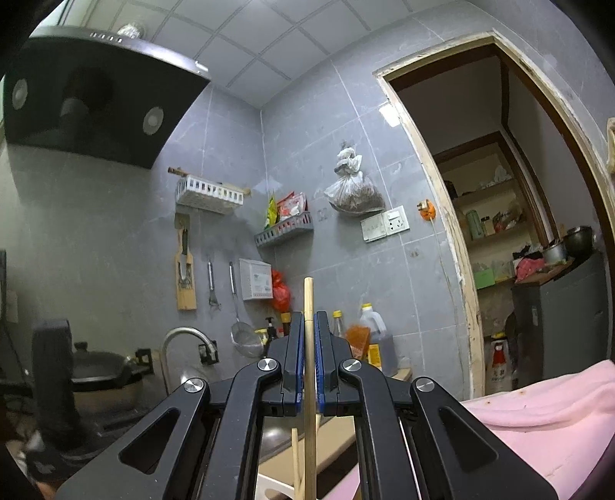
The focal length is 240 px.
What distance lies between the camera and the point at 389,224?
77.1 cm

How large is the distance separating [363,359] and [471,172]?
194.1 centimetres

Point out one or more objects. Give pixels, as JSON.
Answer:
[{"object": "wooden chopstick", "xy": [309, 369]}]

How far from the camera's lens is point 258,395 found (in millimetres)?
66

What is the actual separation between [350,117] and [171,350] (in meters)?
1.15

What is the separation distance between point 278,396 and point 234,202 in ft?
2.83

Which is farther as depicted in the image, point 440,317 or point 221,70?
point 221,70

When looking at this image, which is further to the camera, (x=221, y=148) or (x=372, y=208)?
(x=221, y=148)

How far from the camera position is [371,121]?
2.770 feet

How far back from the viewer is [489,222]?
59.43 inches

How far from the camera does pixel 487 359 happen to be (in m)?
1.19

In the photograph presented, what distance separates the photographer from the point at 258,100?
1290 millimetres

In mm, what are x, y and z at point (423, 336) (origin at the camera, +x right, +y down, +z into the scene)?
(382, 255, 663)

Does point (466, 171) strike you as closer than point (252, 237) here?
No

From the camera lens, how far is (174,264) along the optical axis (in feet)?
2.36

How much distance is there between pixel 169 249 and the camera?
0.72 m

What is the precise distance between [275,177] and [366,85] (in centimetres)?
66.1

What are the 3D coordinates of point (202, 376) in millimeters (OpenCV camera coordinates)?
(-346, 404, 673)
